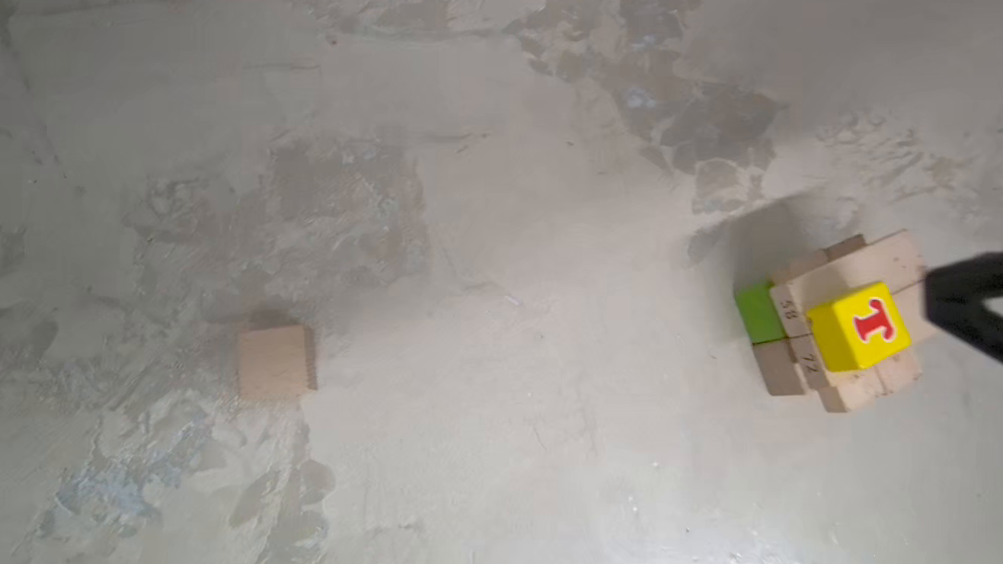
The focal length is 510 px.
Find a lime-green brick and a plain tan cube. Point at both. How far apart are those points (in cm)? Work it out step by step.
Lime-green brick: pixel (753, 302), depth ~ 28.4 cm
Plain tan cube: pixel (276, 352), depth ~ 23.5 cm
Gap in the image plane ~ 24.1 cm
Depth gap = 28.4 - 23.5 = 4.9 cm
Straight-line distance = sqrt(gap in the image plane**2 + depth gap**2) = sqrt(24.1**2 + 4.9**2) = 24.6 cm
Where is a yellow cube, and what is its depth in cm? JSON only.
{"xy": [860, 333], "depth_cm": 22.0}
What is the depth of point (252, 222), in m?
0.26
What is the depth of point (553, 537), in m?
0.26
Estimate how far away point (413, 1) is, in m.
0.29
